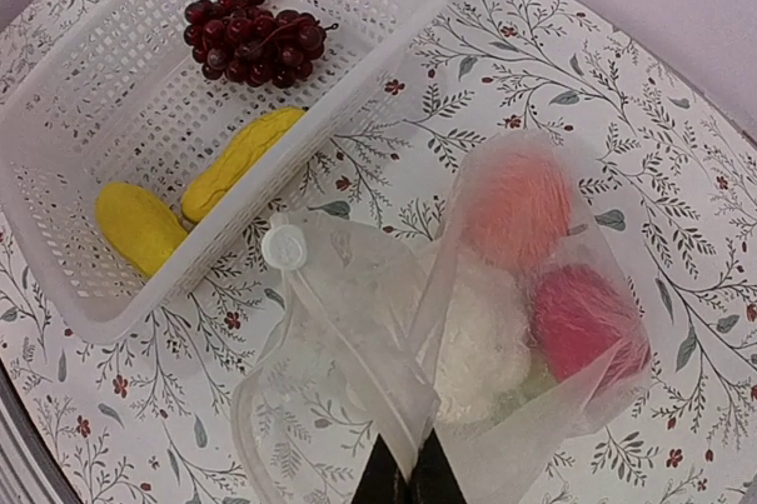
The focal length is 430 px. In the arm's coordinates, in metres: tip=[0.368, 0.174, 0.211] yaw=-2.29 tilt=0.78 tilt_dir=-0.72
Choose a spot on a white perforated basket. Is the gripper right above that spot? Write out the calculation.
White perforated basket: at (119, 106)
Going straight down, the gripper lands at: (407, 384)
Offset right in the image ≈ -0.278 m
Offset up in the image ≈ 0.240 m
Image right, in the arm's axes = (cos(yaw), sin(yaw)) = (cos(-2.29), sin(-2.29)) = (-0.659, -0.752)
Image up, in the arm's axes = (-sin(yaw), cos(yaw)) = (0.752, -0.659)
Move = offset right × image right + offset up × image up = -0.278 × (-0.659, -0.752) + 0.240 × (0.752, -0.659) = (0.364, 0.051) m
Goal = tip + move = (0.368, 0.174) + (0.364, 0.051) = (0.732, 0.225) m
Length of the move = √(0.364² + 0.051²) = 0.368 m
Lined up (within 0.02 m)? 0.368 ≥ 0.02, so no
